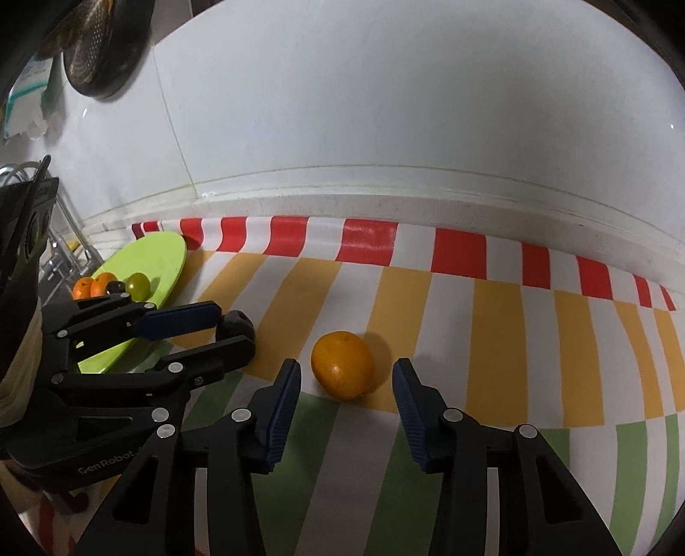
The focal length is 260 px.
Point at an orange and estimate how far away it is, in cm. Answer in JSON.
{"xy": [343, 369], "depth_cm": 12.0}
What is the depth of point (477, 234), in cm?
18.7
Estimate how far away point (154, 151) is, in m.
0.218
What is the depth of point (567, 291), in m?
0.155
